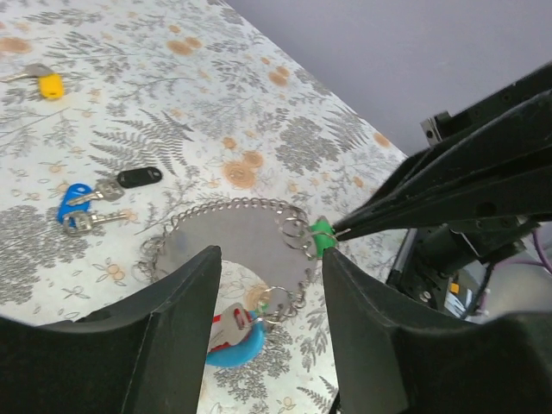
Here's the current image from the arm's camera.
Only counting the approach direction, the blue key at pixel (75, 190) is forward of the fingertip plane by 14cm.
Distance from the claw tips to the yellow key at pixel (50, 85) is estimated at 37cm.
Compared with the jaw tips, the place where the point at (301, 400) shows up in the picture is lower.
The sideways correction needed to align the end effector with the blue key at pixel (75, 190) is 19cm left.
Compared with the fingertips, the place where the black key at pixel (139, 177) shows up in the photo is higher.
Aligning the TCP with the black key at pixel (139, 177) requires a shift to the left.
